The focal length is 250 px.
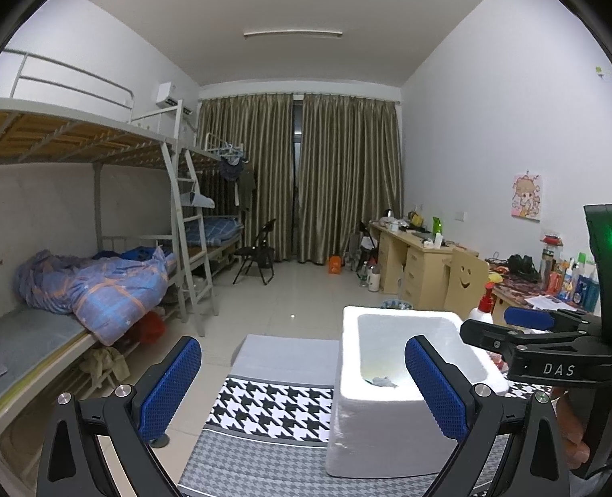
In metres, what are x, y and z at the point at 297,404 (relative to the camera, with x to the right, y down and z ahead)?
(-0.012, 0.246, 0.337)

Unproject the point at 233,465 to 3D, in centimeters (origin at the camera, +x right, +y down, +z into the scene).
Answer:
(-9.1, 26.8, 20.9)

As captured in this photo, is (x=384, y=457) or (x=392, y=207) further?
(x=392, y=207)

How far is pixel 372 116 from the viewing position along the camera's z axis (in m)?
3.481

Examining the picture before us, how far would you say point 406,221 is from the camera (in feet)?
9.887

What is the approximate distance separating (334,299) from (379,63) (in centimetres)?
334.8

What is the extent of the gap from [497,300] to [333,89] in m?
3.823

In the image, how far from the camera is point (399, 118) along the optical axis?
3.513 m

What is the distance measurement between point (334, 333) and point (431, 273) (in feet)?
3.007

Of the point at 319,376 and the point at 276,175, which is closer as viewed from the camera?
the point at 319,376

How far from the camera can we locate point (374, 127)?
3.517m

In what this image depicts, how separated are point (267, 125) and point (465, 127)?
283.0cm

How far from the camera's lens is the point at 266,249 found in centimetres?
328.2

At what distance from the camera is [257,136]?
3.569 m

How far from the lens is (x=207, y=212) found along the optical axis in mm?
3770

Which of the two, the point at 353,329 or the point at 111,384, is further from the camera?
the point at 111,384

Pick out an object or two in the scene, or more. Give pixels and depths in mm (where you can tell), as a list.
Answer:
- box (349,387): 181 mm
- sock (382,381)

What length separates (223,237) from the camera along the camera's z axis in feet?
10.103
